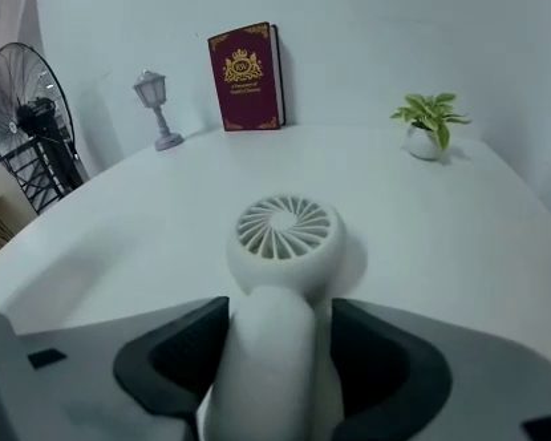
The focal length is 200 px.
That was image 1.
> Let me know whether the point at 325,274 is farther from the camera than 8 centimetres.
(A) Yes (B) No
(A)
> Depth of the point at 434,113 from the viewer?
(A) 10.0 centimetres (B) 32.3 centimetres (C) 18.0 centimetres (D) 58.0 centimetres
(C)
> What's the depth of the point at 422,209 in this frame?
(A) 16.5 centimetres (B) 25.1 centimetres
(A)
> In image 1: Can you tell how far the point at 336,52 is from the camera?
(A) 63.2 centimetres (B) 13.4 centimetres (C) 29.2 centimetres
(C)
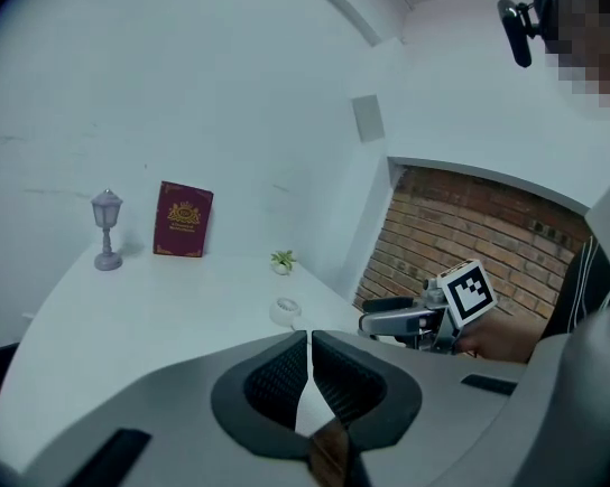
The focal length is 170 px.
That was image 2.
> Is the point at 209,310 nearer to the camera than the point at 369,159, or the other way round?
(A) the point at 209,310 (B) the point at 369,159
(A)
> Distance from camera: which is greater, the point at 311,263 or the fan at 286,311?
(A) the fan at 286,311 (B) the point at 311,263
(B)
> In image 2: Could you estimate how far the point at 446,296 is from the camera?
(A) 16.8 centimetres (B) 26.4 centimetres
(A)
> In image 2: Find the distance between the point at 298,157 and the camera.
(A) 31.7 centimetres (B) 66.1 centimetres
(B)
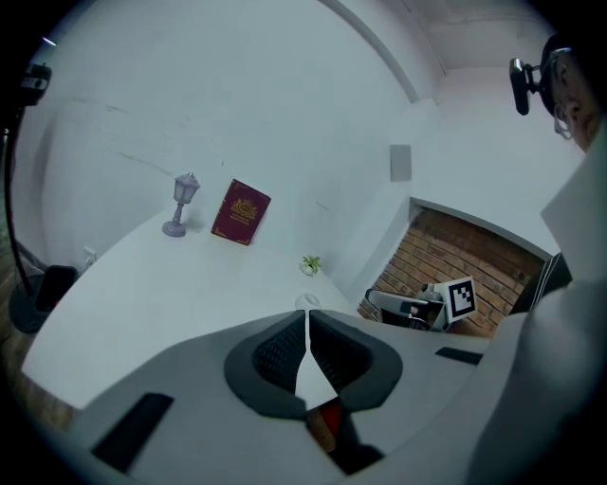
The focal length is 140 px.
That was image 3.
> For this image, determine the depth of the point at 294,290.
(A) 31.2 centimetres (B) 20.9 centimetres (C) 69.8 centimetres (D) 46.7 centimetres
(D)
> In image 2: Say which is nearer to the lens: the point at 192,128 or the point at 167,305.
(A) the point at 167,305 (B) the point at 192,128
(A)
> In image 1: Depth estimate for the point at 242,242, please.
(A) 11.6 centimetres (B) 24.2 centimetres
(A)
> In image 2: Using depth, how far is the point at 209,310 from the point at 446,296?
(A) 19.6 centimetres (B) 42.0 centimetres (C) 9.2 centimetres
(B)
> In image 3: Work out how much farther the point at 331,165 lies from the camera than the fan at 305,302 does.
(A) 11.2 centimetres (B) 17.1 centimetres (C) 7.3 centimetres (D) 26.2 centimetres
(D)
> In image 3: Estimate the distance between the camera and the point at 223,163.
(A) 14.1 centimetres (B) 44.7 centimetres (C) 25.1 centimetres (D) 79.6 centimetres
(B)
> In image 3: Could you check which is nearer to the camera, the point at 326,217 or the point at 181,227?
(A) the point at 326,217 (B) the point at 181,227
(B)
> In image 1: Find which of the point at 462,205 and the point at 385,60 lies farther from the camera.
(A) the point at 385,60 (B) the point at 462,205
(A)
